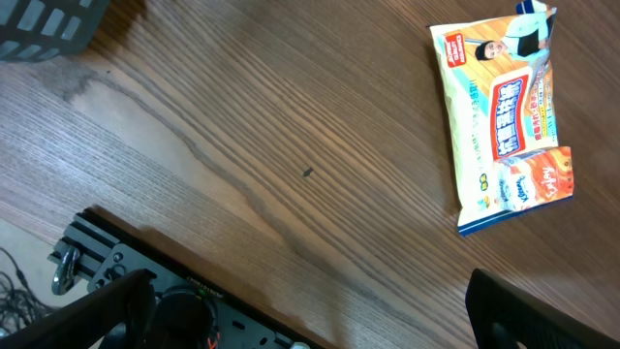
distance from camera to the point at column 52, row 268 (centimeters)?
=> 33.8cm
Estimate how far from the lens the point at column 571, row 281 is. I need it in centimeters.
=> 40.1cm
Find the distance between the point at column 420, row 186 and the camera. I need it in centimeters.
=> 35.7cm
What is the depth value of the point at column 19, row 35 (centimeters)?
=> 20.8cm
Need depth of the point at column 208, row 210 from the camera. I need it in centimeters.
=> 34.1cm
Range to the point at column 217, row 29 (centimeters)?
=> 30.6cm
Report the depth value at the point at column 222, row 50. I need it in centimeters.
=> 31.0cm
